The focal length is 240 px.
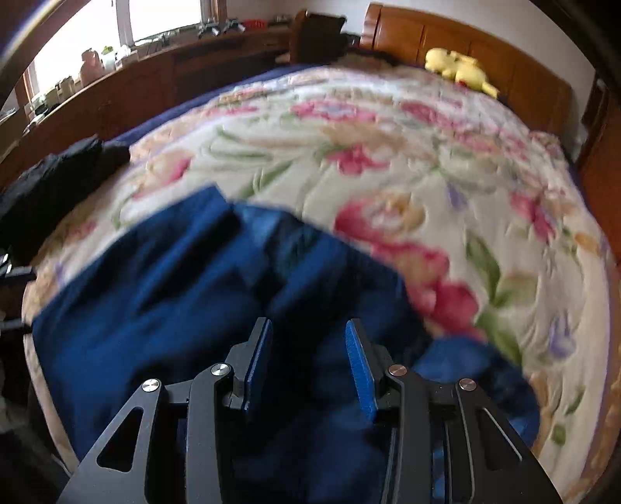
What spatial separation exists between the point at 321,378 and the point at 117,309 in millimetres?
188

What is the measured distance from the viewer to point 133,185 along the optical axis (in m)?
0.338

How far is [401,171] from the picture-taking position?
1.180 ft

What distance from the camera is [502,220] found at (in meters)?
0.304

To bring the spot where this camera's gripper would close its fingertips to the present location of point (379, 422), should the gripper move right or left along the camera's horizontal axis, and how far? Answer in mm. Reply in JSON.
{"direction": "right", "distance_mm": 22}

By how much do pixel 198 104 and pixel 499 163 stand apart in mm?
837

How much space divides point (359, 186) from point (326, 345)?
239mm

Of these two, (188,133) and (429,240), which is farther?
(188,133)

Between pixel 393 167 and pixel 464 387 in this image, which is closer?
pixel 464 387

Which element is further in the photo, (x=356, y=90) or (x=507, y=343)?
(x=356, y=90)

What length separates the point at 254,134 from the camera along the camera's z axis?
421mm

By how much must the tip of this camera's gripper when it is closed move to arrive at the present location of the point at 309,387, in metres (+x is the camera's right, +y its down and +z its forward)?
(0.001, 0.054, 0.044)

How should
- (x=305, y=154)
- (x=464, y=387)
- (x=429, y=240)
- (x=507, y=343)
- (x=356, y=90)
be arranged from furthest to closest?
(x=356, y=90) > (x=305, y=154) > (x=429, y=240) > (x=507, y=343) > (x=464, y=387)

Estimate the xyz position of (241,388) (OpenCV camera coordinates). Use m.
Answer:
(-0.020, 0.037, 0.068)

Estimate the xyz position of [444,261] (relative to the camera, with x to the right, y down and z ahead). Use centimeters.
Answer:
(15.9, -0.8, 25.4)

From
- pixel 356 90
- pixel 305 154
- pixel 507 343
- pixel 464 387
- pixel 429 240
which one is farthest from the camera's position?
pixel 356 90

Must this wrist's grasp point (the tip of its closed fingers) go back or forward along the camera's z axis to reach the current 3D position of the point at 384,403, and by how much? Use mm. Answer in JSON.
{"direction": "back", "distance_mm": 63}

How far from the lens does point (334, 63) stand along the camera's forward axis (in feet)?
3.099

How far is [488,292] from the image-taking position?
23.0 centimetres

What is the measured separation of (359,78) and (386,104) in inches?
13.69

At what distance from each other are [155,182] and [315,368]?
379 mm

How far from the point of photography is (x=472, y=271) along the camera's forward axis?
24.7 cm

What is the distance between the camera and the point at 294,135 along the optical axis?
1.377ft

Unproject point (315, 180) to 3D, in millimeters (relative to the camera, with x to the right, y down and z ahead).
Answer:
(12, -125, 334)

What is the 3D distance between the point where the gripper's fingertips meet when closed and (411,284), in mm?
151

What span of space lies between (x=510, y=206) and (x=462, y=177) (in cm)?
11.0

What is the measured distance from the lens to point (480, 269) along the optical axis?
249 millimetres
